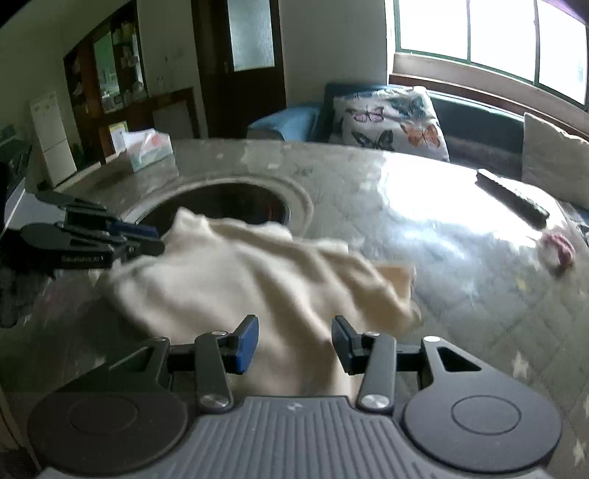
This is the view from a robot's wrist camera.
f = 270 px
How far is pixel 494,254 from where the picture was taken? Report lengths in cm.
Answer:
26.5 centimeters
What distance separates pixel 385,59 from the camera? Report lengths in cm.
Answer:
144.3 centimeters
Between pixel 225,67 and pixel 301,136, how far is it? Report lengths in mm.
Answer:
1518 millimeters
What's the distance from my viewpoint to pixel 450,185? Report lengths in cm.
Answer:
40.5 centimeters
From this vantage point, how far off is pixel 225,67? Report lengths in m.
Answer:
2.146 meters
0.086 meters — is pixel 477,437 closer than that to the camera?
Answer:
yes
